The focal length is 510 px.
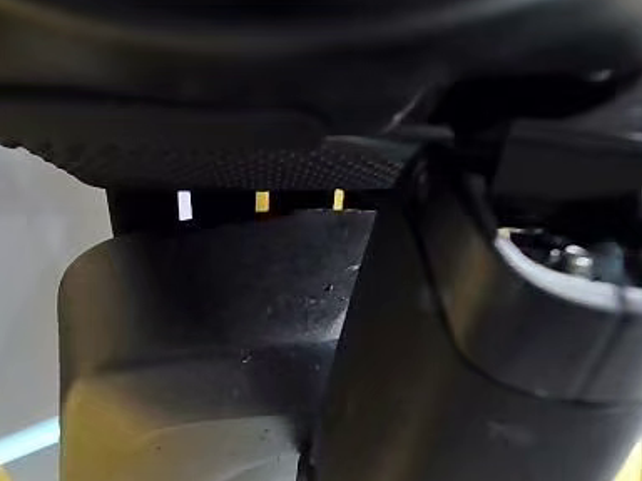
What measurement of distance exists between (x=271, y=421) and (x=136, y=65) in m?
0.07

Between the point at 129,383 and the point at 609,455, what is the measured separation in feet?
0.25

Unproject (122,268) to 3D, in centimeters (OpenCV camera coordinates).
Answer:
(-4.0, 0.6, 9.9)

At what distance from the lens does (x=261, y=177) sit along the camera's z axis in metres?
0.08

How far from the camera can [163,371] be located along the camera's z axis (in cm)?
9.1

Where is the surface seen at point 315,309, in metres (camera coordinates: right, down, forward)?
(-0.001, 0.014, 0.097)

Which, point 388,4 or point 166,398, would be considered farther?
point 166,398

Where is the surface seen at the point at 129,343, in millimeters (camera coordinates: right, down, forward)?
(-36, 19, 91)

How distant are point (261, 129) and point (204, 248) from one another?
4.8 centimetres

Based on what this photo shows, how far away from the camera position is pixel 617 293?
0.06 meters

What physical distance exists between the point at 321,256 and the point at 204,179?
0.03 metres

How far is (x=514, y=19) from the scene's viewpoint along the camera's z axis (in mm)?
53

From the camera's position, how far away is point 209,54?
54 mm

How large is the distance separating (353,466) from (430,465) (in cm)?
1.4

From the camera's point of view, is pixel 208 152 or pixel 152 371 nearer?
pixel 208 152

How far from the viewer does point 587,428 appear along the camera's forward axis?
0.06 metres

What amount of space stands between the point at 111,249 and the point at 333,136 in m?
0.06

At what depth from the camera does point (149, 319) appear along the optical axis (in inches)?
3.72

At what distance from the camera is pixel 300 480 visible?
3.77 inches

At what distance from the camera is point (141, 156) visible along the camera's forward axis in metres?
0.07

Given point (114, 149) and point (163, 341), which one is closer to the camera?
point (114, 149)
